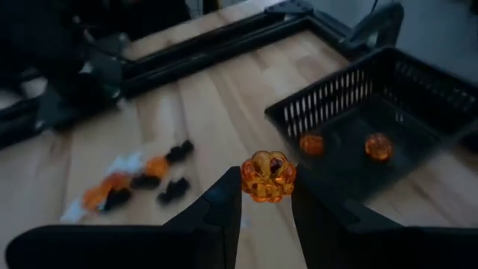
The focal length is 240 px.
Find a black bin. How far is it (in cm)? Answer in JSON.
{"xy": [388, 119], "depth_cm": 24.9}
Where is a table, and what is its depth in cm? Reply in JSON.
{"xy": [202, 104], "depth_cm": 32.2}
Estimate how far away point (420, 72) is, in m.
0.226
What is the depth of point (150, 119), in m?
0.324
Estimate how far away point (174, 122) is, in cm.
31.2
